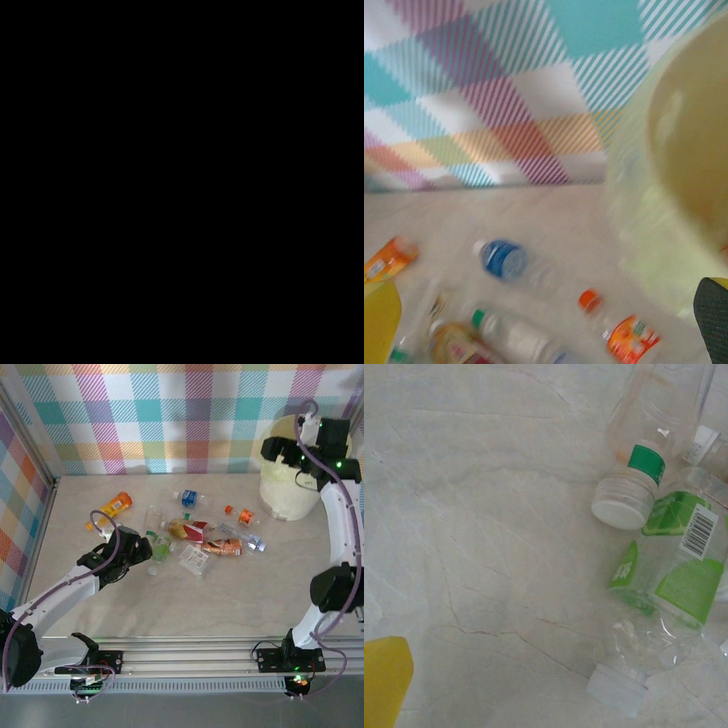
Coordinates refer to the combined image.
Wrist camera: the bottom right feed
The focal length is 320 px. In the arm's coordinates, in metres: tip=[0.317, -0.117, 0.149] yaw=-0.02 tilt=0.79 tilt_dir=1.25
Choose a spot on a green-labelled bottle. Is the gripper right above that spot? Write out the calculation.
Green-labelled bottle: at (678, 568)
Where the gripper would land: (514, 639)
Gap right in the image ≈ 0.086 m
Gap up in the image ≈ 0.041 m
Image right, in the arm's axes = (cos(yaw), sin(yaw)) = (cos(-0.02), sin(-0.02)) = (1.000, -0.020)
Image up, in the arm's axes = (-sin(yaw), cos(yaw)) = (0.020, 1.000)
Move = gap right × image right + gap up × image up = 0.086 × (1.000, -0.020) + 0.041 × (0.020, 1.000) = (0.087, 0.039) m
Goal = tip + move = (0.317, -0.117) + (0.087, 0.039) = (0.404, -0.078) m
Length of the move = √(0.087² + 0.039²) = 0.095 m
Lined up (within 0.02 m)? 0.095 ≥ 0.02, so no
